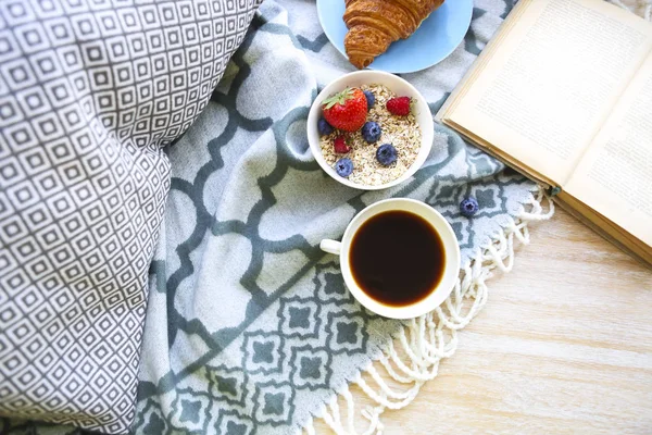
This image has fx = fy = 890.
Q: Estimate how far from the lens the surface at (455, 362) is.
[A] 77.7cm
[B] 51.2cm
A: [A]
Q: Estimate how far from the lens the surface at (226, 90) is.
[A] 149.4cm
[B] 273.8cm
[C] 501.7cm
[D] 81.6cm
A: [D]
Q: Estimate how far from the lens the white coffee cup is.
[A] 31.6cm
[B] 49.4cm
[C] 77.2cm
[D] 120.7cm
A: [C]
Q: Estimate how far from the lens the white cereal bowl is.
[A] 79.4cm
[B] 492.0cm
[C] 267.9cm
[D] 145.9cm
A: [A]
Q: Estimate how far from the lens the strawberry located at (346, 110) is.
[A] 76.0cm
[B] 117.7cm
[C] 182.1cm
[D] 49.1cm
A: [A]
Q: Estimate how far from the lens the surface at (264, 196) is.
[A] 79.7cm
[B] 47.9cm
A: [A]
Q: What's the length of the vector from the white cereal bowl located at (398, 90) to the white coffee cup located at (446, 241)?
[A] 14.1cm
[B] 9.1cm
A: [A]
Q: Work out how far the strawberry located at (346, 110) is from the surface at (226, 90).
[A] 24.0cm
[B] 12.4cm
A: [B]
